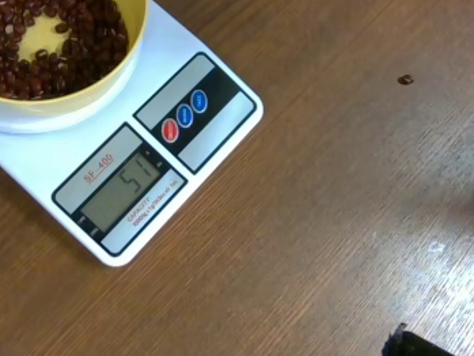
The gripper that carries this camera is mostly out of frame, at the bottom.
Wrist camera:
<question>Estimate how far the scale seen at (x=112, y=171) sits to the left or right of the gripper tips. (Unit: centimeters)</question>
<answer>Something like 4.5 centimetres to the left.</answer>
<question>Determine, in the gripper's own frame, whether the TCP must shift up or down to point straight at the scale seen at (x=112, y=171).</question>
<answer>Shift down.</answer>
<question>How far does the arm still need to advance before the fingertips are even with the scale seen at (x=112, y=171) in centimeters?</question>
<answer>Roughly 18.5 centimetres ahead of the tips.</answer>
